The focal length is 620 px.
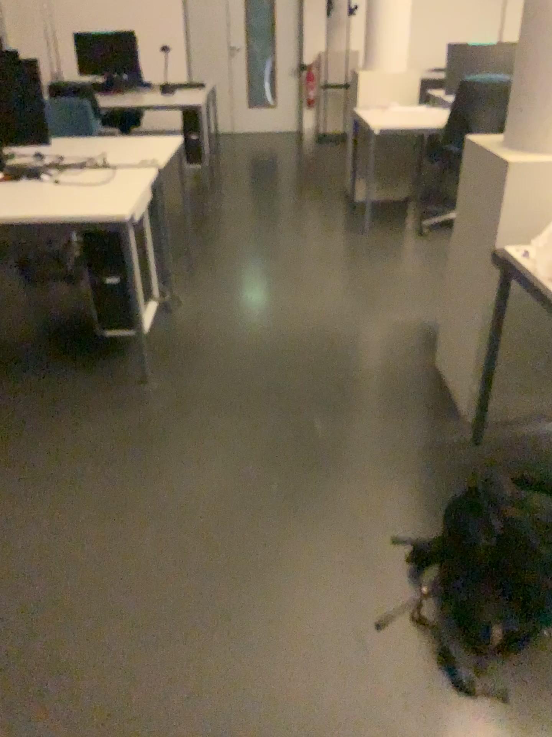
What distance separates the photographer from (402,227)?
15.1ft

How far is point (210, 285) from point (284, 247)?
804 millimetres

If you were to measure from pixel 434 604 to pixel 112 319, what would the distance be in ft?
5.74

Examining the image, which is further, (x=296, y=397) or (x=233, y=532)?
(x=296, y=397)

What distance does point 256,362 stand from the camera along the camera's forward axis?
2.83 m

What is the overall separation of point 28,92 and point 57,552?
2.04 metres

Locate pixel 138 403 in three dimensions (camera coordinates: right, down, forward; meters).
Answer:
(-0.56, 0.17, 2.55)

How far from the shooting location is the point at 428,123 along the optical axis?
461cm

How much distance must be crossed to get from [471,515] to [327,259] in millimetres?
2645

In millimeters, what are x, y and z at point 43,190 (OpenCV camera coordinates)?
(-1014, -745, 2723)

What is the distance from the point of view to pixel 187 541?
1.85 m

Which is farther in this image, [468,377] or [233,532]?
[468,377]

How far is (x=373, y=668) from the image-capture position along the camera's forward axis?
4.89 feet

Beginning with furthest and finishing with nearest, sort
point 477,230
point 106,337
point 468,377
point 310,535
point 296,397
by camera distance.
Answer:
point 106,337 > point 296,397 > point 468,377 > point 477,230 > point 310,535

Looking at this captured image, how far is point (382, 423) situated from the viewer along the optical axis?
2.39 meters

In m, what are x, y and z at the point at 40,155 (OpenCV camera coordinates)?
(-1.19, -1.04, 3.15)

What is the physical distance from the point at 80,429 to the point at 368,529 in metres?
1.17

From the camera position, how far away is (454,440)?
7.51ft

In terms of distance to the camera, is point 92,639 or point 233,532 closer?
point 92,639

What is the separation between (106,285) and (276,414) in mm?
916

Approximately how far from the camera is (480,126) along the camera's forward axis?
3.96m

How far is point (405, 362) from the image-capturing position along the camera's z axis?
2.79 meters

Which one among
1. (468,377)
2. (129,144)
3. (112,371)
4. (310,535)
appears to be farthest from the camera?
(129,144)
